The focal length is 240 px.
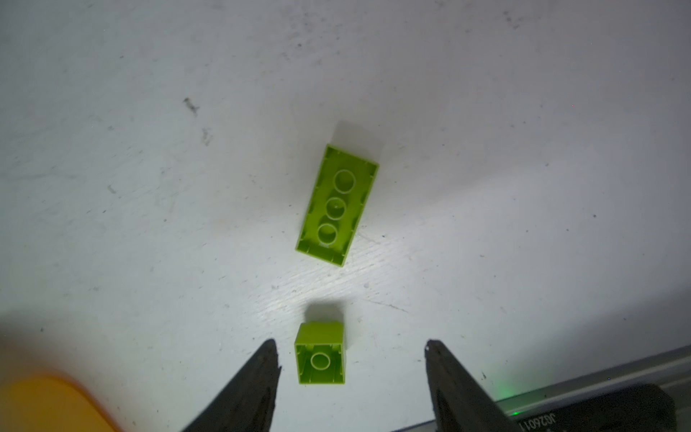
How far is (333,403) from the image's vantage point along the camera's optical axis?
20.2 centimetres

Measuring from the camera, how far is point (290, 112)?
0.145 m

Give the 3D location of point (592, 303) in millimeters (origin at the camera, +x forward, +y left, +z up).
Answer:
(172, -177, -59)

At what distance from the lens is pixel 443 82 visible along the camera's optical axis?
0.456ft

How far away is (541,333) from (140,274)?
0.296 m

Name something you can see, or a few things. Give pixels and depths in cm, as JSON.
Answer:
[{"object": "small square green brick", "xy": [320, 355], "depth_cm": 16.9}, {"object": "long green brick", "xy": [338, 205], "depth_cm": 14.7}]

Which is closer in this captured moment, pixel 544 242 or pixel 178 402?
pixel 544 242

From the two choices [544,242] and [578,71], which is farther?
[544,242]

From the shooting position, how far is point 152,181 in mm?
157

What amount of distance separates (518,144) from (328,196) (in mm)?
119

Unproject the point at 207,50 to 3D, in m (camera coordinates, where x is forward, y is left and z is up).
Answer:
(0.138, 0.079, 0.088)

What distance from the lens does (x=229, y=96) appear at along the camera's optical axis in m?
0.143

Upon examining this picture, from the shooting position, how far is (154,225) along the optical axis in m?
0.164

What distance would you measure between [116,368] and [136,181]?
151mm

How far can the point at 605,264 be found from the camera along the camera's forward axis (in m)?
0.165

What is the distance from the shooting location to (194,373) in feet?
0.643

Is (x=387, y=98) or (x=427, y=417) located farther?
(x=427, y=417)

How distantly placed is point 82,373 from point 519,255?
35.0cm
